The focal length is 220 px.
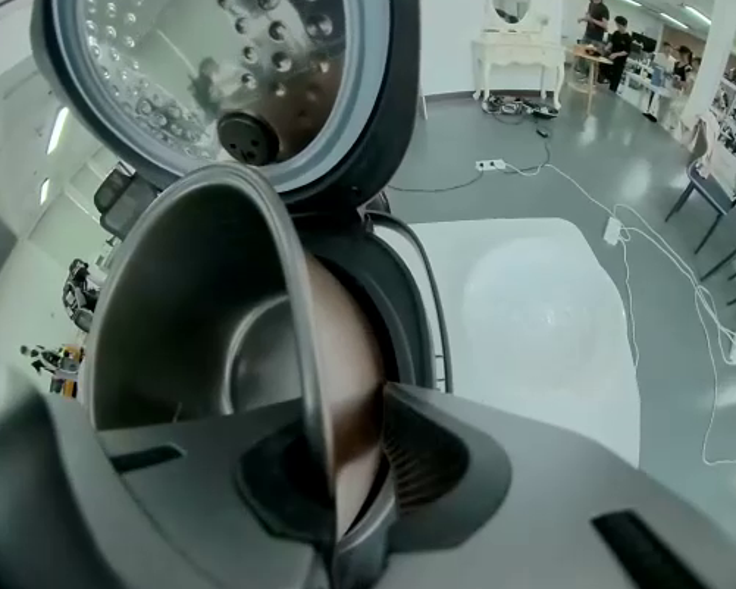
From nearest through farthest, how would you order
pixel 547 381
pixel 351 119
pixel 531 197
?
pixel 351 119 → pixel 547 381 → pixel 531 197

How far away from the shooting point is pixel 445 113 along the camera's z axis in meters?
1.95

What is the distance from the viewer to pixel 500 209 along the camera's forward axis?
47.63 inches

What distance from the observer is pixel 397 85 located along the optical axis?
0.266 feet

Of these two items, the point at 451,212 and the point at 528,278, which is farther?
the point at 451,212

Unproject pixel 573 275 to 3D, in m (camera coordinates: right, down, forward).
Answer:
(0.317, -0.025, 0.262)

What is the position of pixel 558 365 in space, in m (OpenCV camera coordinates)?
(0.248, 0.098, 0.228)

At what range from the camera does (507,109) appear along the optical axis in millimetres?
1639

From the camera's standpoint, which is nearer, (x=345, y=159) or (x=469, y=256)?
(x=345, y=159)

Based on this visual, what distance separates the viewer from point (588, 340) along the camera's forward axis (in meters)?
0.22

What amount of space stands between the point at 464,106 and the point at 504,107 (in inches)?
19.50

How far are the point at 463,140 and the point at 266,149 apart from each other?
7.240 ft

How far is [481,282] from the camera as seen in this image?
1.014ft

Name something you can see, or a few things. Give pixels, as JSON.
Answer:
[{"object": "perforated lid", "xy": [210, 41]}, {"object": "inner pot", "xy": [210, 337]}]

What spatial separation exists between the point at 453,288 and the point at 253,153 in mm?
295

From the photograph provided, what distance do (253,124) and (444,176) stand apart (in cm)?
170.5

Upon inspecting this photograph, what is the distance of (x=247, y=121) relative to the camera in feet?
0.34

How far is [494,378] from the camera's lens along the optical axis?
0.830 ft
